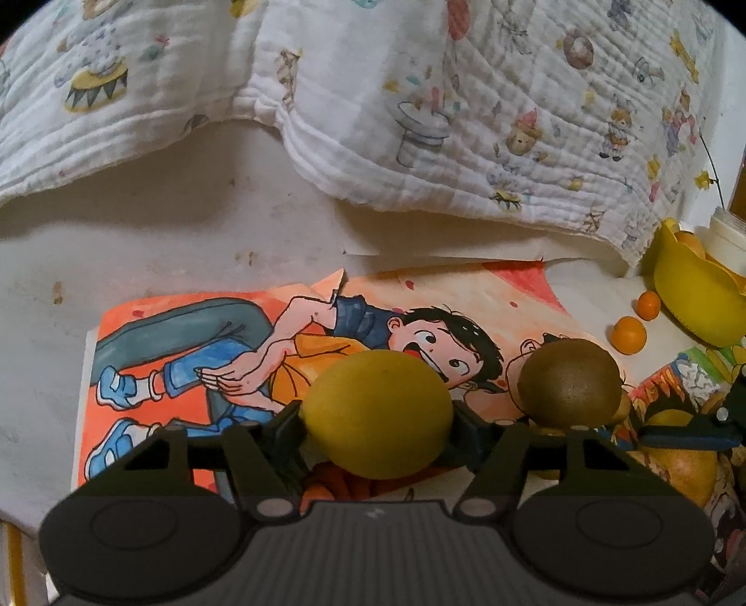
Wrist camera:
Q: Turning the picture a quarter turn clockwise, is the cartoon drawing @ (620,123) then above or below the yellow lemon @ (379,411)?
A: below
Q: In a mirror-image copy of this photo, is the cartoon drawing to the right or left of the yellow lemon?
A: left
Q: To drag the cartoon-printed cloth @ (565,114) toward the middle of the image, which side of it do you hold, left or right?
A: left
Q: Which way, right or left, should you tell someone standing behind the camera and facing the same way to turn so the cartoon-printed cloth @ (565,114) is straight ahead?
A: right
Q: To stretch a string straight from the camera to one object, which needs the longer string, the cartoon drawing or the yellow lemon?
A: the cartoon drawing
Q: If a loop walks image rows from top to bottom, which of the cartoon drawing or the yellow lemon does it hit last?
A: the yellow lemon
